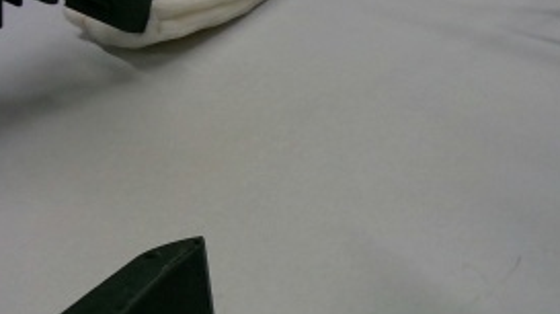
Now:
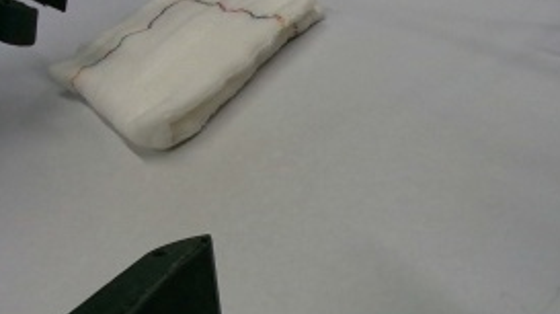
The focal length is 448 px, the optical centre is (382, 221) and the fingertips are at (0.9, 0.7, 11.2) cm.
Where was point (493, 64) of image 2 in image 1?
[467, 46]
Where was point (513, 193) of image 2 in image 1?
[488, 175]
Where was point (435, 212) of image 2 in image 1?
[413, 194]
